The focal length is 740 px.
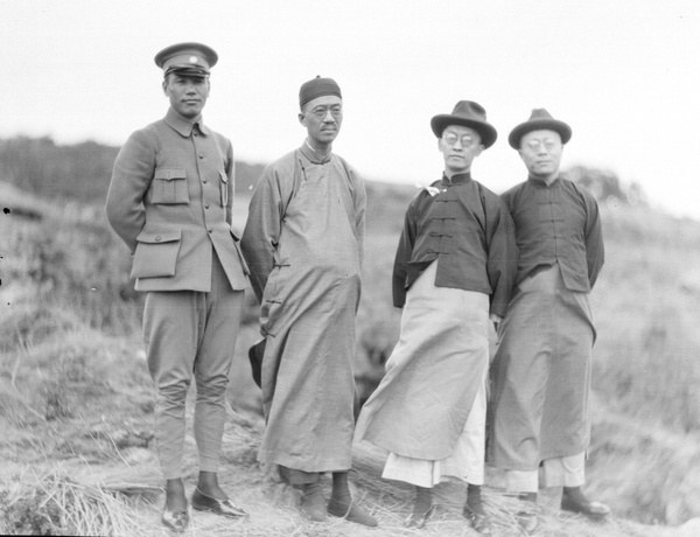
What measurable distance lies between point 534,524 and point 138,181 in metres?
2.73

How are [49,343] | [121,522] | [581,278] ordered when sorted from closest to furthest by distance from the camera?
[121,522] → [581,278] → [49,343]

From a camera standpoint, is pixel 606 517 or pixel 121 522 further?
pixel 606 517

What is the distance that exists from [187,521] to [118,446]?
92 cm

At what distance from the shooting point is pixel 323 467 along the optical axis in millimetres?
3795

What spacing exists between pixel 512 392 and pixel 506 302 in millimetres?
483

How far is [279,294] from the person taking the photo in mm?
3893

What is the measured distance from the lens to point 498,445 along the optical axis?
3980 mm

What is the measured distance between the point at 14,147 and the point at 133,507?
9.59 feet

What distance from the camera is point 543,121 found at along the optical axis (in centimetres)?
410

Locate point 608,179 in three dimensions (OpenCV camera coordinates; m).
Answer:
(2.23, -0.77, 6.41)

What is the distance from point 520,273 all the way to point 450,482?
1.28 meters

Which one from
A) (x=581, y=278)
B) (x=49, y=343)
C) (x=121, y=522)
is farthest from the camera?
(x=49, y=343)

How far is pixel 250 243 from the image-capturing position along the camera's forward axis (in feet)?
13.0

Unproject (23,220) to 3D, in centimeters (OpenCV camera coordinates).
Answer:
(-241, -36, 550)

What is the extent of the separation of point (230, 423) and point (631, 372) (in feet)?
9.99

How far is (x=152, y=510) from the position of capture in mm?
3611

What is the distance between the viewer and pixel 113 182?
3.57 meters

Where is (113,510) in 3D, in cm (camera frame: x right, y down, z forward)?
(-111, 114, 351)

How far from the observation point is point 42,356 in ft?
15.5

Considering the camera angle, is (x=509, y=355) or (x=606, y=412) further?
(x=606, y=412)

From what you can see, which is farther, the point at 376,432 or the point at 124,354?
the point at 124,354

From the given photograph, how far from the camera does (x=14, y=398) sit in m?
4.42
